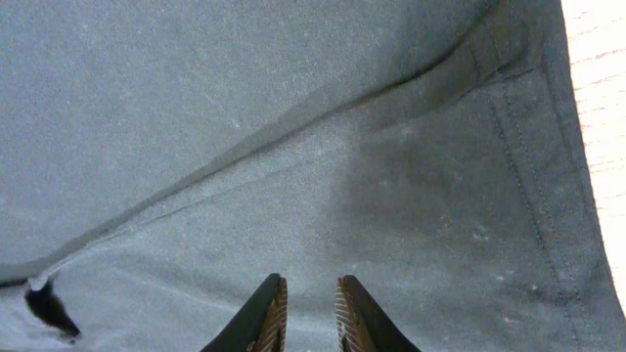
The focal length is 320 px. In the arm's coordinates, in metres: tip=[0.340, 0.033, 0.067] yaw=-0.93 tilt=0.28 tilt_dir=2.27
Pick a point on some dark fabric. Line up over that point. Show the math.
Dark fabric: at (409, 185)
Where the gripper would land: (352, 183)
Gap right in the image ≈ 0.027 m
Gap up in the image ≈ 0.004 m
Image right, in the arm's axes = (cos(yaw), sin(yaw)) = (cos(-0.93), sin(-0.93)) = (0.598, -0.802)
Image up, in the arm's axes = (-sin(yaw), cos(yaw)) = (0.802, 0.598)
Move = gap right × image right + gap up × image up = 0.027 × (0.598, -0.802) + 0.004 × (0.802, 0.598) = (0.019, -0.019) m
New position = tip + move = (0.340, 0.033) + (0.019, -0.019) = (0.359, 0.014) m
Distance to move = √(0.019² + (-0.019)²) = 0.027 m
Lined up to begin with (within 0.02 m)? 0.027 ≥ 0.02, so no
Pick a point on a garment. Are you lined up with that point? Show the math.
Garment: at (318, 141)
Where the gripper would land: (352, 183)
Gap right in the image ≈ -0.019 m
Gap up in the image ≈ 0.020 m
Image right, in the arm's axes = (cos(yaw), sin(yaw)) = (cos(-0.93), sin(-0.93)) = (0.598, -0.802)
Image up, in the arm's axes = (-sin(yaw), cos(yaw)) = (0.802, 0.598)
Move = gap right × image right + gap up × image up = -0.019 × (0.598, -0.802) + 0.020 × (0.802, 0.598) = (0.005, 0.027) m
New position = tip + move = (0.340, 0.033) + (0.005, 0.027) = (0.345, 0.060) m
Distance to move = √(0.005² + 0.027²) = 0.027 m
Lined up (within 0.02 m)? 0.027 ≥ 0.02, so no
